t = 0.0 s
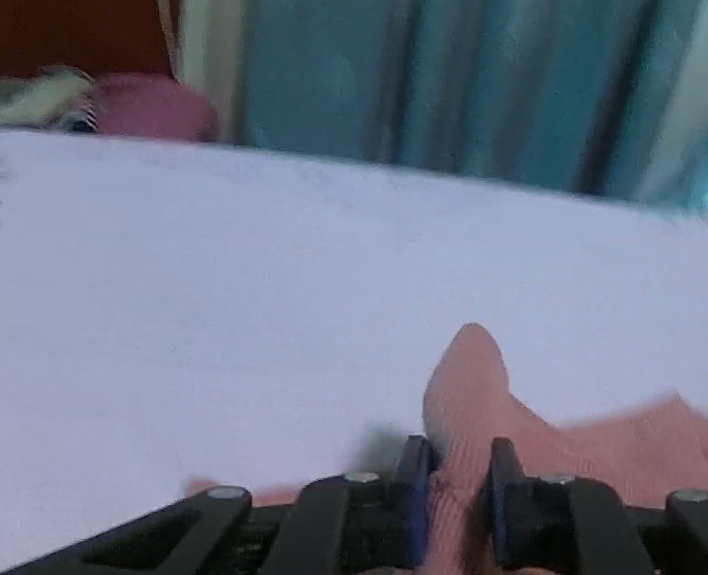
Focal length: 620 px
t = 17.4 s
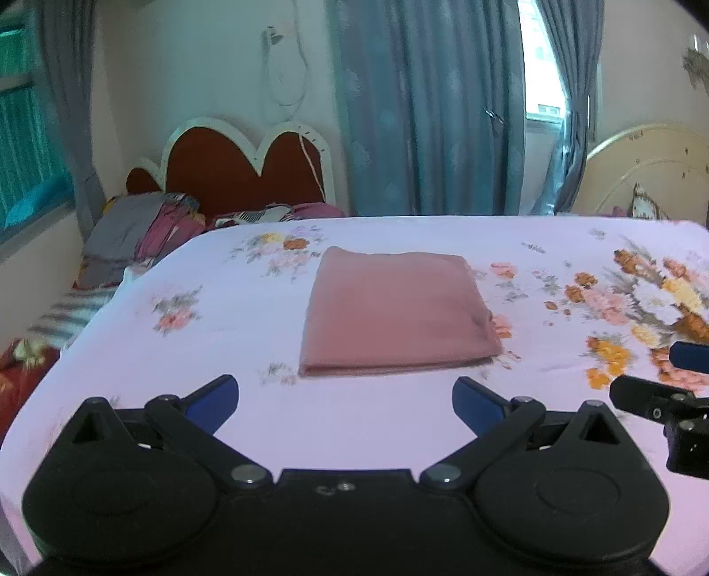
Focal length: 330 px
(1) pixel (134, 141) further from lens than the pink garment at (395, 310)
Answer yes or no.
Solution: Yes.
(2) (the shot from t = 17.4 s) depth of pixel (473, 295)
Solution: ~0.446 m.
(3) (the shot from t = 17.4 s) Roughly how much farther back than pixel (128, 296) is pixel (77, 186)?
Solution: ~0.721 m.
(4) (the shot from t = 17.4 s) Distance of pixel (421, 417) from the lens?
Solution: ~0.328 m.
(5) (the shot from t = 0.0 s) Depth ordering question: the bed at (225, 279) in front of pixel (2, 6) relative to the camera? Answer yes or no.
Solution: Yes.
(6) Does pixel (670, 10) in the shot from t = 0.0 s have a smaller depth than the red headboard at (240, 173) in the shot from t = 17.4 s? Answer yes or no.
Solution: Yes.
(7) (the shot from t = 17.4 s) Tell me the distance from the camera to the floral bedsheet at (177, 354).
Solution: ~0.436 m.
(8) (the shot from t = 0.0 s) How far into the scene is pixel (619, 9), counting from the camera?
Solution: ~1.001 m.
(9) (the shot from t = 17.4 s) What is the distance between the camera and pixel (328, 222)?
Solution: ~0.815 m.
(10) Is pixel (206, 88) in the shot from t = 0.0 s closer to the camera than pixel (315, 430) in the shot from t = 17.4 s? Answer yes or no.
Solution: No.
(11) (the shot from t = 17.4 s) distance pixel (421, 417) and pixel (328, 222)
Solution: ~0.597 m.
